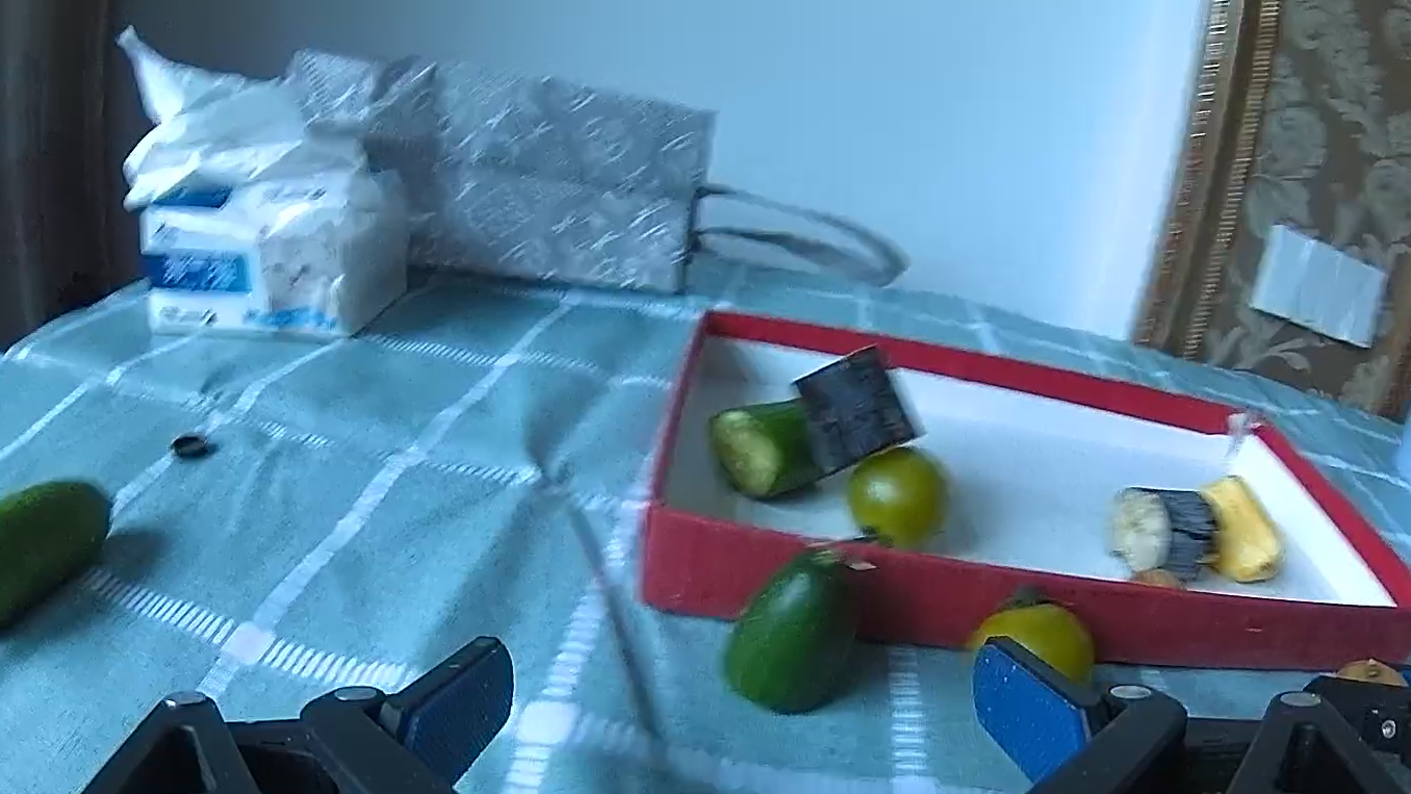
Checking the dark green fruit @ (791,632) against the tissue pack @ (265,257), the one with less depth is the dark green fruit.
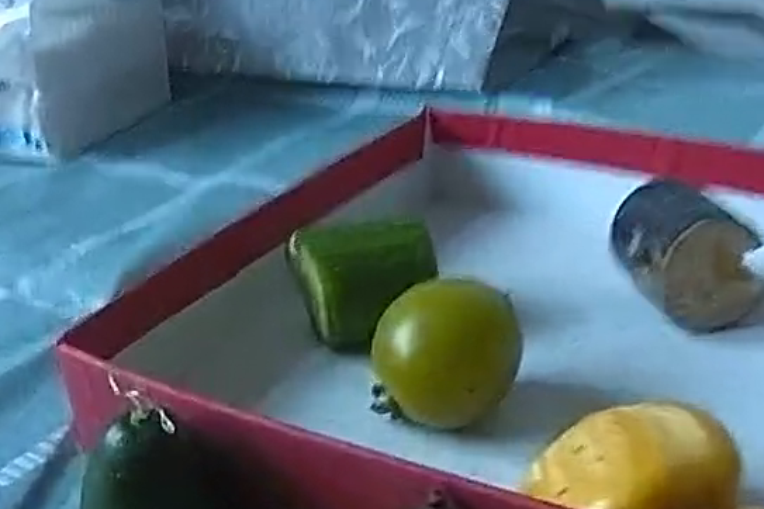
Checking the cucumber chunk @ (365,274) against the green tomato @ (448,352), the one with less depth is the green tomato.
